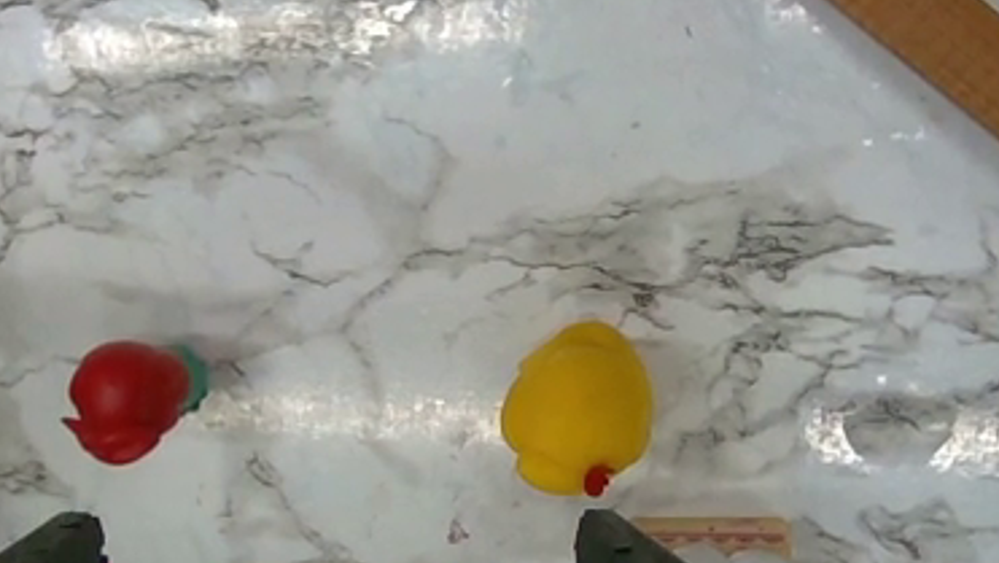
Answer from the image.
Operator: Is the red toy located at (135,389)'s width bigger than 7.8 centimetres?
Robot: No.
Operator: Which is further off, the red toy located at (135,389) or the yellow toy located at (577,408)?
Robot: red toy
